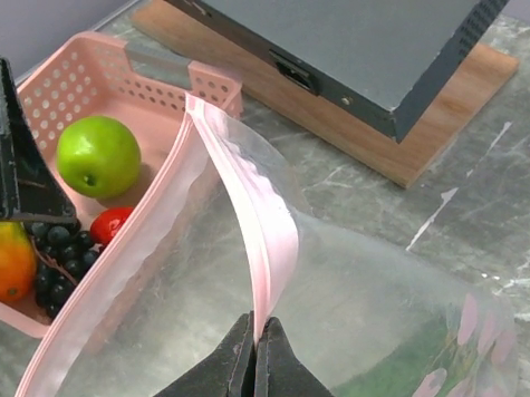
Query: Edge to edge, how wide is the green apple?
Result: about 7.5 centimeters
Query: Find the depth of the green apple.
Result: about 44.0 centimeters
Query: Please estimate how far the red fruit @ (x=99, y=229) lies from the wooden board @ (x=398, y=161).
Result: about 29.6 centimeters
